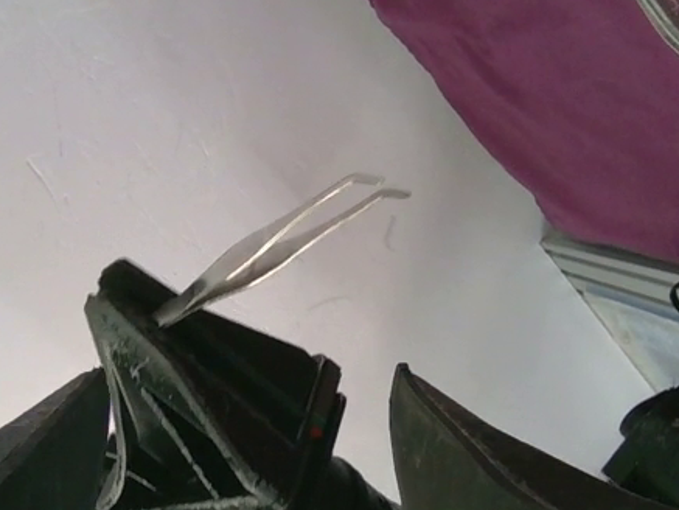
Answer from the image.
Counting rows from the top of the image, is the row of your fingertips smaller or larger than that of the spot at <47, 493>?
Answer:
The row number is smaller for the fingertips.
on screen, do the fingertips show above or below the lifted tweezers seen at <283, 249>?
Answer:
In the picture, the fingertips are below the lifted tweezers seen at <283, 249>.
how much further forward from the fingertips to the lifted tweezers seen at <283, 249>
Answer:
0.033m more.
